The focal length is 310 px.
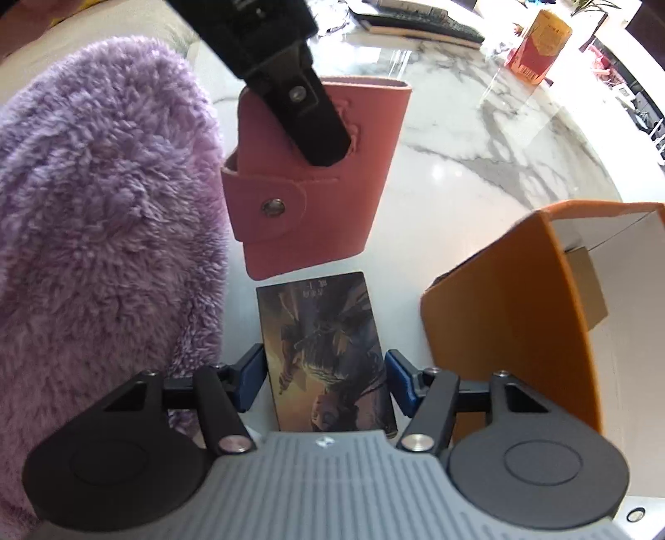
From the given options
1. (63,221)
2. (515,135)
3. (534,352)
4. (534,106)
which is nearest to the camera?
(63,221)

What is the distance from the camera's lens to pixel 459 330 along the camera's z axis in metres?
0.151

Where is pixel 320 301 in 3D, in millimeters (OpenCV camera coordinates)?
(-3, 9, 133)

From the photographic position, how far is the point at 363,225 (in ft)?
0.468

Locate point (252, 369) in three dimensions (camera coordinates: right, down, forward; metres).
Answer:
(-0.026, 0.032, 0.105)

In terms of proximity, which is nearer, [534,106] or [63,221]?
[63,221]

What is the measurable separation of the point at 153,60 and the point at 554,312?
0.636ft

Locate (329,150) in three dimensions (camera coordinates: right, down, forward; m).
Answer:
(0.001, -0.044, 0.100)

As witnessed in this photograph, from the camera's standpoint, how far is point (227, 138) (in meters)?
0.220

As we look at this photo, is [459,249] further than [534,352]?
Yes

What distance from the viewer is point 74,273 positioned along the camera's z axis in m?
0.078

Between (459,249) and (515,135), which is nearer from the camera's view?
(459,249)

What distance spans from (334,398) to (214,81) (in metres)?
0.291

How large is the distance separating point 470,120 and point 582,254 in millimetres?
183

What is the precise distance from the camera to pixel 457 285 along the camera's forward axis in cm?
14.7

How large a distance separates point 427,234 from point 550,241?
5.12 inches

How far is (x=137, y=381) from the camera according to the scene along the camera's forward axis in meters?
0.074

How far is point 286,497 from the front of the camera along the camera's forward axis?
43mm

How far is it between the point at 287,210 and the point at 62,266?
89mm

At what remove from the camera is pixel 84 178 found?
78 mm

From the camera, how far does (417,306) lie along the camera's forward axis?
195mm

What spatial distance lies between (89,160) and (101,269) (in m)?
0.040

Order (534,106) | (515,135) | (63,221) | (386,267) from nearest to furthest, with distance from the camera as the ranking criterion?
(63,221), (386,267), (515,135), (534,106)
